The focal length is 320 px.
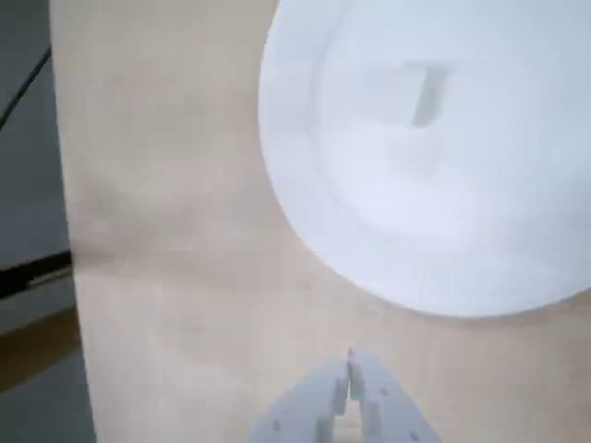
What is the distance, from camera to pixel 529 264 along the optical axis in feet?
0.465

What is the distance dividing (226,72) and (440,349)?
0.212m

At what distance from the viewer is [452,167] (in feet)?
0.507

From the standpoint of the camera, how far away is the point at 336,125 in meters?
0.177

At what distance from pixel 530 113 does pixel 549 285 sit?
7.5cm

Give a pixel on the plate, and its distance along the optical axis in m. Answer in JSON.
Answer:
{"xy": [479, 240], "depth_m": 0.152}

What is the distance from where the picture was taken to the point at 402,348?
0.621 ft

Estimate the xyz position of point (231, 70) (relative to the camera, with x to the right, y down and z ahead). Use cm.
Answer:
(-2.5, -11.1, 20.7)

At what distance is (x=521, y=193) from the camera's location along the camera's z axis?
0.143 m

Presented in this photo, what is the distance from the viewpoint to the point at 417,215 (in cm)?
16.4

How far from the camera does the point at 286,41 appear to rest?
0.583 ft

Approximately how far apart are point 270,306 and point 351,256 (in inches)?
3.07

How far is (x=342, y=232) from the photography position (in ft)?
0.605

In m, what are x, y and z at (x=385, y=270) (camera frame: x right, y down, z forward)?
(0.063, 0.016, 0.175)

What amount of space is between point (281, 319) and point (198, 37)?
7.92 inches

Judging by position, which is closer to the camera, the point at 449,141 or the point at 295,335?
the point at 449,141
